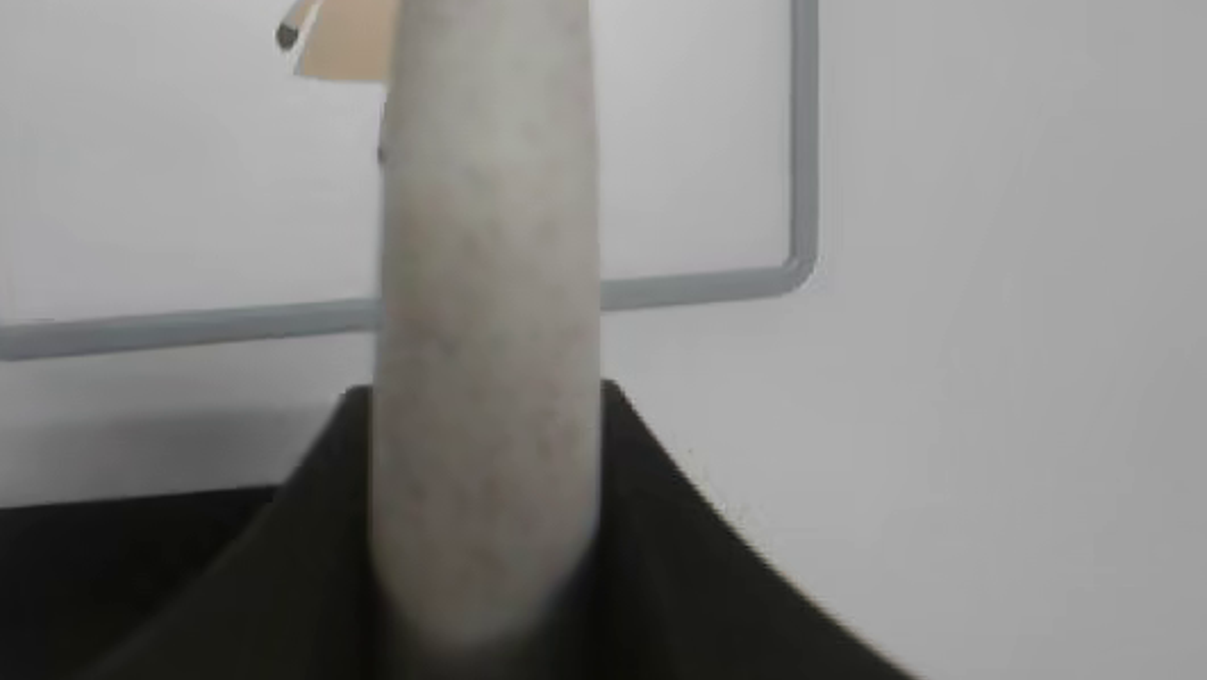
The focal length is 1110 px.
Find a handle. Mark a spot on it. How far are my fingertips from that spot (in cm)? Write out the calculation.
Where the fingertips would meet: pixel (484, 476), depth ≈ 12.1 cm
Handle: pixel (487, 192), depth ≈ 8.7 cm
Forward = object depth - fingertip depth = 8.7 - 12.1 = -3.4 cm
Right of the fingertips ≈ 0.1 cm
Down from the fingertips ≈ -2.9 cm
Distance = √(forward² + right² + down²) = √((-3.4)² + 0.1² + (-2.9)²) = 4.5 cm
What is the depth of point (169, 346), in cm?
28.1
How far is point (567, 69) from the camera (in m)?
0.091
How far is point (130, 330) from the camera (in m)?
0.274
